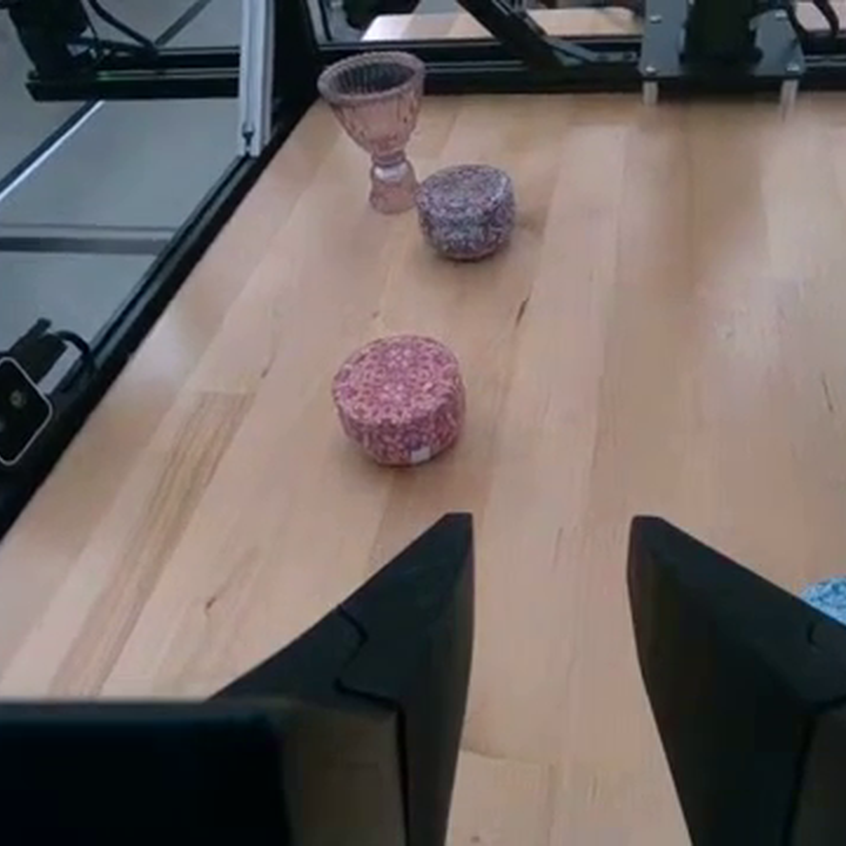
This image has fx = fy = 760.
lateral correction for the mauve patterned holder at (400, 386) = 5.2 centimetres to the left
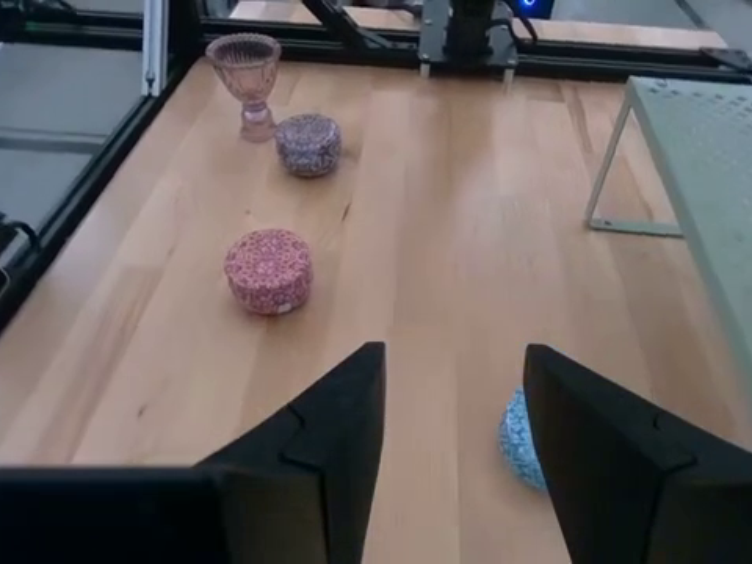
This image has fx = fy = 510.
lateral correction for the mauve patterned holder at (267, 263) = 11.7 centimetres to the left
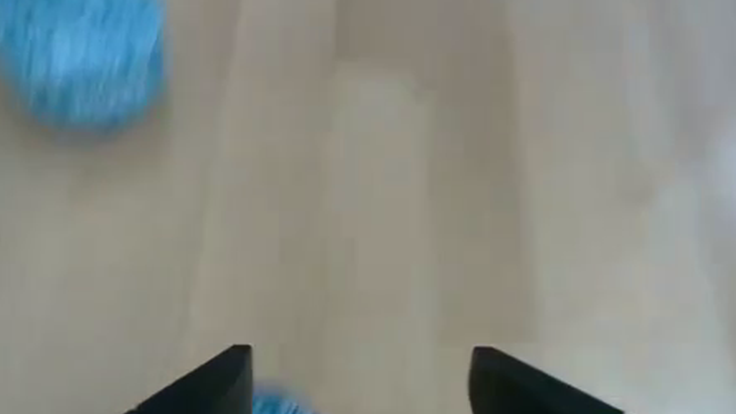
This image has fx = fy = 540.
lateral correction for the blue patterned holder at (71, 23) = 9.5 centimetres to the left
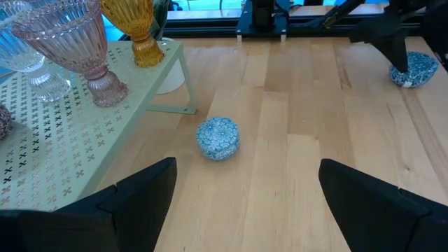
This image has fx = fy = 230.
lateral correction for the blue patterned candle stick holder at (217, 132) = 2.3 centimetres to the left
